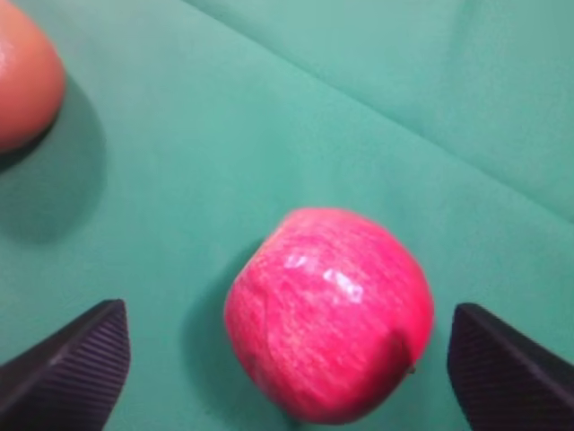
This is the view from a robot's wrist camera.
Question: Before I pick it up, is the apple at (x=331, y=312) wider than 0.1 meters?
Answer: No.

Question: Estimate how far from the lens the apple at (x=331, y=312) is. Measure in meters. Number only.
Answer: 0.14

